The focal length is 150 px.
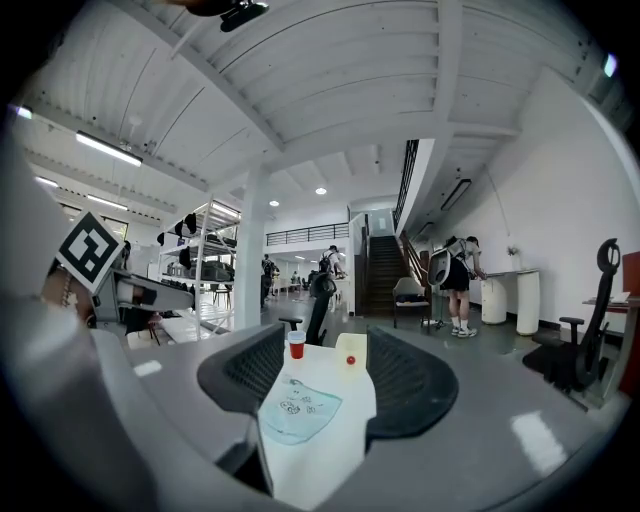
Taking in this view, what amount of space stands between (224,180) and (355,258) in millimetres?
2885

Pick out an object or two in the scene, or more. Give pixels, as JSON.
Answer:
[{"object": "pouch", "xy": [297, 409]}]

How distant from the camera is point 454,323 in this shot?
4.814 feet

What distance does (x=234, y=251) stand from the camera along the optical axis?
1.722m

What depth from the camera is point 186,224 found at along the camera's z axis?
1413 mm

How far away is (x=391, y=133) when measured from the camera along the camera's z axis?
4.186ft

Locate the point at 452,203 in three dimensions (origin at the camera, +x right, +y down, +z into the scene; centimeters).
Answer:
(269.0, -104.9, 247.6)

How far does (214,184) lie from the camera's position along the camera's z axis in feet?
7.606

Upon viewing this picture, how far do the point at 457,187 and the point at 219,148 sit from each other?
3.896 metres

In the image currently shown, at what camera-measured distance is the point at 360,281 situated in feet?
9.866

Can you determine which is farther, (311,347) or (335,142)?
(335,142)

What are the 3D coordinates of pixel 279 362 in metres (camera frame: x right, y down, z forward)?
(-0.030, 0.074, 0.087)

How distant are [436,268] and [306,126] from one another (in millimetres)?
2370

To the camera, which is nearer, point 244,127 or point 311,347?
point 311,347

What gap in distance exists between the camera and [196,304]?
1.191 metres

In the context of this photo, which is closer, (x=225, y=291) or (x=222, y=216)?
(x=222, y=216)

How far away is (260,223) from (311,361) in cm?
172.2

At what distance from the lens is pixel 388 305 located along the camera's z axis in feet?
9.810
